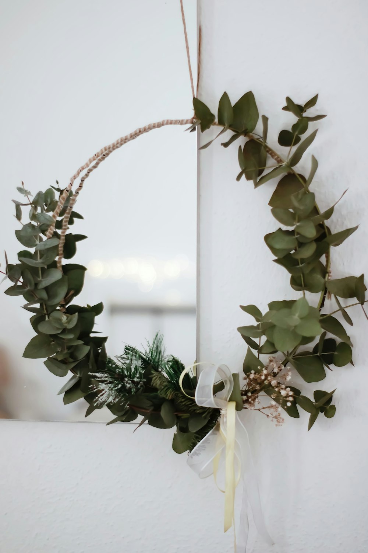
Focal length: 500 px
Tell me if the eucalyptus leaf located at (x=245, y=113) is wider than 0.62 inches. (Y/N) Y
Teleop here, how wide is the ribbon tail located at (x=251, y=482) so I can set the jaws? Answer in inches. 0.5 inches
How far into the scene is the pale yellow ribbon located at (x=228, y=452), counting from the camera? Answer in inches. 18.3 inches
